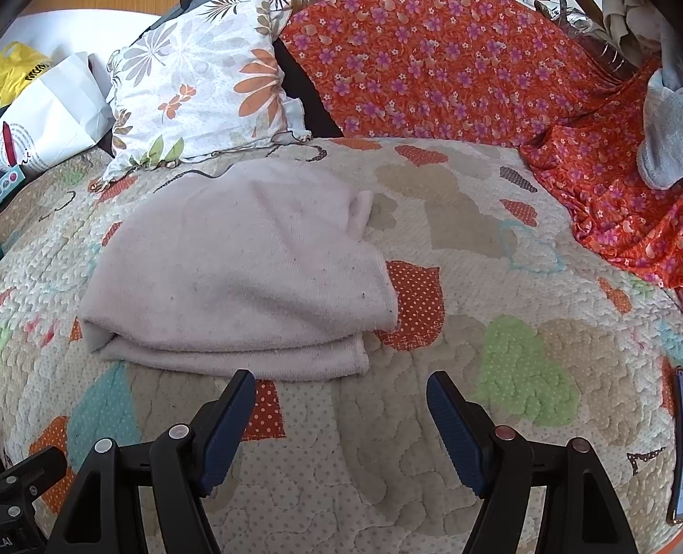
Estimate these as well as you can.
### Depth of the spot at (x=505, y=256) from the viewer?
26cm.

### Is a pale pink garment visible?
Yes.

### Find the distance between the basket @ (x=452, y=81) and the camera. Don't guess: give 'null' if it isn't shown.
null

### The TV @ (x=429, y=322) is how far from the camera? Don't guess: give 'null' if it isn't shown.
null

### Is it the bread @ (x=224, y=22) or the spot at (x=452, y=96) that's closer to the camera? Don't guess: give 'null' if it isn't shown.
null

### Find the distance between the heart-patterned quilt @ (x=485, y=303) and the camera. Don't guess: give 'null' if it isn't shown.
21cm.

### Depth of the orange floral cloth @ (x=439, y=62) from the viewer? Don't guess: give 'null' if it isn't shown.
42cm.

